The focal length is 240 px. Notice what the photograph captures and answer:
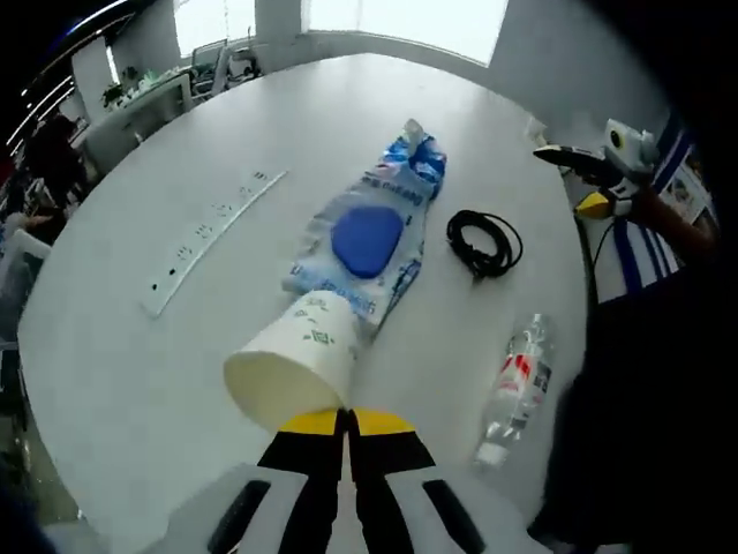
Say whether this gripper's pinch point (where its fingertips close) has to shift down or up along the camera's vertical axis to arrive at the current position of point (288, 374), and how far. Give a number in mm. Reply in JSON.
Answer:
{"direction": "up", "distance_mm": 19}

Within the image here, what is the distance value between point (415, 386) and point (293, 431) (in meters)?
0.17

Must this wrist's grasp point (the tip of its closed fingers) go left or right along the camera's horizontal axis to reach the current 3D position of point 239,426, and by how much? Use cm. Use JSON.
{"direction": "left", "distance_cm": 11.9}

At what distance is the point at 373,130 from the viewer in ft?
1.34

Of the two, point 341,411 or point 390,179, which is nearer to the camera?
point 341,411

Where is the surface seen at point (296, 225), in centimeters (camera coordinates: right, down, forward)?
(-7.8, -8.7, 30.1)

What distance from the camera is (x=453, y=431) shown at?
210 mm

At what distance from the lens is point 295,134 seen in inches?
15.64

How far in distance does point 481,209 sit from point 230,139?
1.697 feet

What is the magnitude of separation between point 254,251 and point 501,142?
23.67 inches

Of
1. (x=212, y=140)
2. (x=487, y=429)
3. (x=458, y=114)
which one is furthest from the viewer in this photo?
(x=458, y=114)

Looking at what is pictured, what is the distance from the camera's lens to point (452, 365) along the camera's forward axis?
238mm

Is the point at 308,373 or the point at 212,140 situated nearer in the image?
the point at 308,373

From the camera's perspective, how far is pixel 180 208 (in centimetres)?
31.8

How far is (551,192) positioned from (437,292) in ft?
1.39

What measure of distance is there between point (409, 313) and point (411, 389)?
8.1 cm

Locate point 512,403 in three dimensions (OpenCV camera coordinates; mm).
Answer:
(161, 114, 198)

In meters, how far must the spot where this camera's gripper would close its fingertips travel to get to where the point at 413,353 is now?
0.13

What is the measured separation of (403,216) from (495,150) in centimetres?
35.5

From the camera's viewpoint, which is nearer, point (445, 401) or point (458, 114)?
point (445, 401)

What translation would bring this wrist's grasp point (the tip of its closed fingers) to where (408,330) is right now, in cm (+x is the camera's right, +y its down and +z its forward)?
(5.7, -1.1, 12.7)

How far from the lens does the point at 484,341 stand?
0.815 feet

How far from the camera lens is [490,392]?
225 millimetres

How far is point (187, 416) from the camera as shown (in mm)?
201

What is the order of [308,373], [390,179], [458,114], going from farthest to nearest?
1. [458,114]
2. [390,179]
3. [308,373]

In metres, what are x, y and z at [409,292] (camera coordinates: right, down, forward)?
(0.058, -0.001, 0.269)

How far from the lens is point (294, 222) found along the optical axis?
303mm
